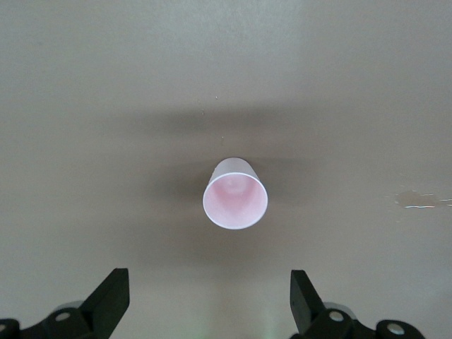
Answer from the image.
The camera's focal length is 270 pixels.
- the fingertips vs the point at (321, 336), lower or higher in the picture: higher
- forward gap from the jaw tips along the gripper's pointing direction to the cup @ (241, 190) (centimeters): 24
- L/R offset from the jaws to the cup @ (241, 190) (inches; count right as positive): 1
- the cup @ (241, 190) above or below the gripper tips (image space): above
